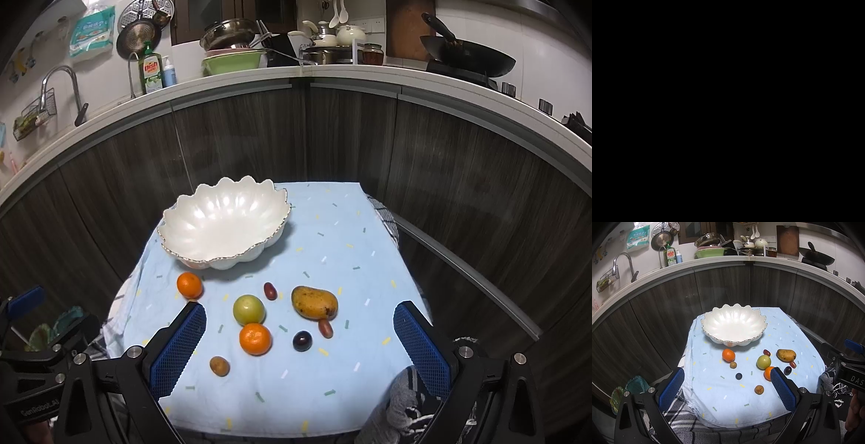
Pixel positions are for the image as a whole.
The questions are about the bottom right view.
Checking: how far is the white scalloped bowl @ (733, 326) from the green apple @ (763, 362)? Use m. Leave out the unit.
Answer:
0.249
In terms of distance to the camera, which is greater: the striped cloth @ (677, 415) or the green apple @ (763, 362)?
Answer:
green apple
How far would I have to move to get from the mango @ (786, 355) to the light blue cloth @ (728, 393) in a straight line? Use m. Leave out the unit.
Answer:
0.233
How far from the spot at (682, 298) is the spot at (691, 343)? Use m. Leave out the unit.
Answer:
0.293
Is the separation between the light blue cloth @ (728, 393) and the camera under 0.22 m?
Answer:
nope
